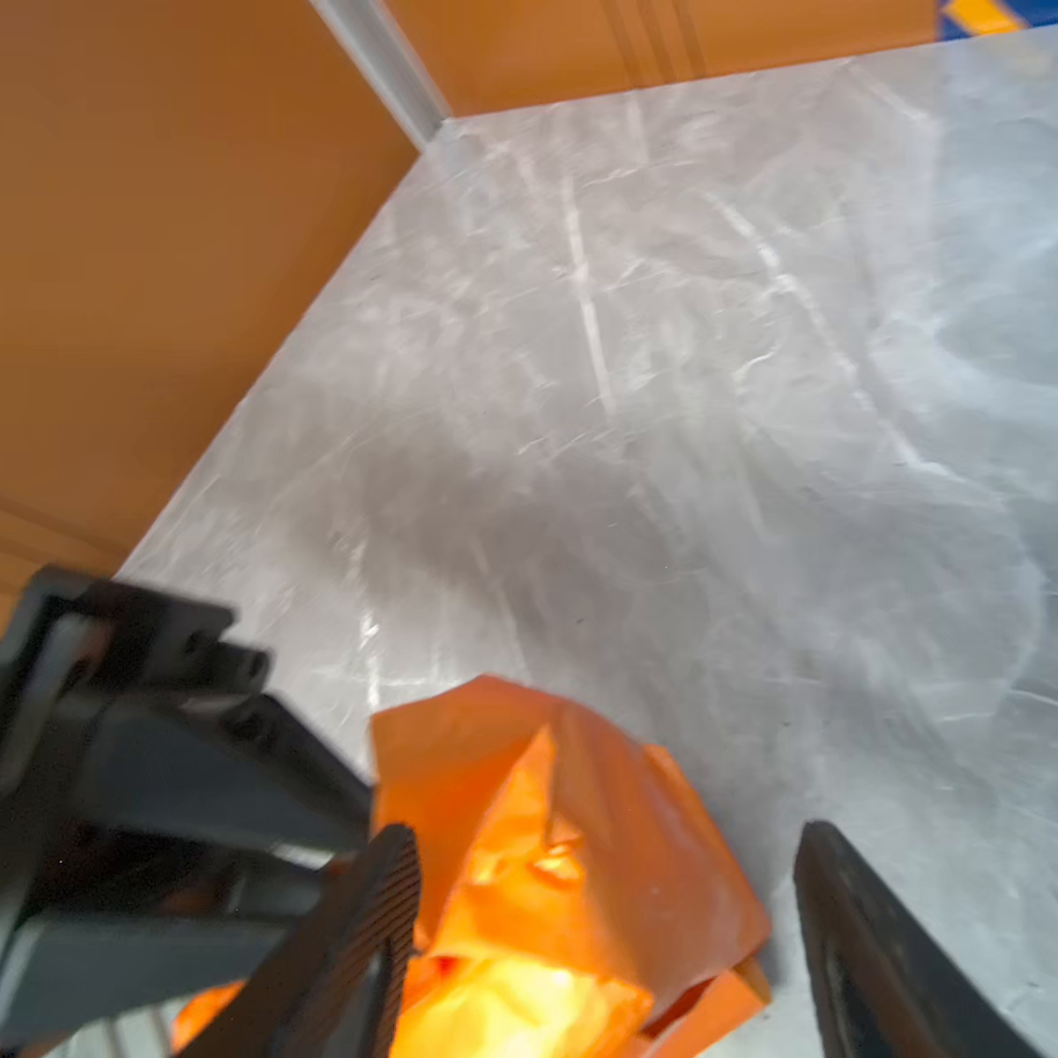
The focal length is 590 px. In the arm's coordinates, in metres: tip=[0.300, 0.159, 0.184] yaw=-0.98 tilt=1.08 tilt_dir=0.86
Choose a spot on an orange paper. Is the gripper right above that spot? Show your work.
Orange paper: at (590, 923)
Going straight down, the gripper lands at: (808, 892)
Offset right in the image ≈ -0.026 m
Offset up in the image ≈ -0.009 m
Image right, in the arm's axes = (cos(yaw), sin(yaw)) = (cos(-0.98), sin(-0.98)) = (0.557, -0.830)
Image up, in the arm's axes = (-sin(yaw), cos(yaw)) = (0.830, 0.557)
Move = offset right × image right + offset up × image up = -0.026 × (0.557, -0.830) + (-0.009) × (0.830, 0.557) = (-0.022, 0.017) m
Goal = tip + move = (0.300, 0.159) + (-0.022, 0.017) = (0.278, 0.176) m
Distance to move = √((-0.022)² + 0.017²) = 0.028 m
Lined up (within 0.02 m)? 0.028 ≥ 0.02, so no
